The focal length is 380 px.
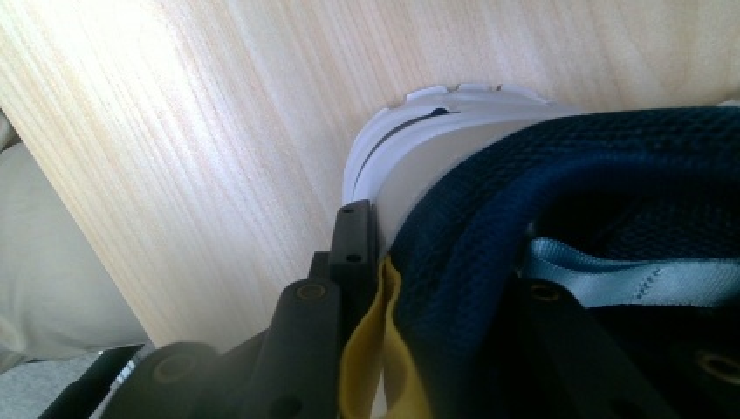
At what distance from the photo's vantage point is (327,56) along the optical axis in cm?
13.6

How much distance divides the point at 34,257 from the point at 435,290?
0.311m

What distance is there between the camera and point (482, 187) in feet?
0.245

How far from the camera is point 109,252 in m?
0.170

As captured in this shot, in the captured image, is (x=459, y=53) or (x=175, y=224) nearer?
(x=459, y=53)

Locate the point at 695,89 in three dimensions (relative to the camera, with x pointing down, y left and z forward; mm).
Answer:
(-40, -109, 125)

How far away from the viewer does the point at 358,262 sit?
0.264 feet

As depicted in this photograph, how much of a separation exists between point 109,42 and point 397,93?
0.111m

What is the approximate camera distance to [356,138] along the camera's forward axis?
14.3 cm

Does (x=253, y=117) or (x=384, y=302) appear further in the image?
(x=253, y=117)

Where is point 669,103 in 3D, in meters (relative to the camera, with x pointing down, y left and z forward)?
(-0.036, -0.102, 0.127)

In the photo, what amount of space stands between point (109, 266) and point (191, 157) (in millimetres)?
69

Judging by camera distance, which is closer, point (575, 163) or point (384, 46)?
point (575, 163)

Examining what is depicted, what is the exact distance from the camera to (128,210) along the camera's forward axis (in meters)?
0.163

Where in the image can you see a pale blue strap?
[629, 276]

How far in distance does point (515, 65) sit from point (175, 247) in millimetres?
155

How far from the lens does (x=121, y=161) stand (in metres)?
0.157

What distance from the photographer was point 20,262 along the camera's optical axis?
26.2 centimetres
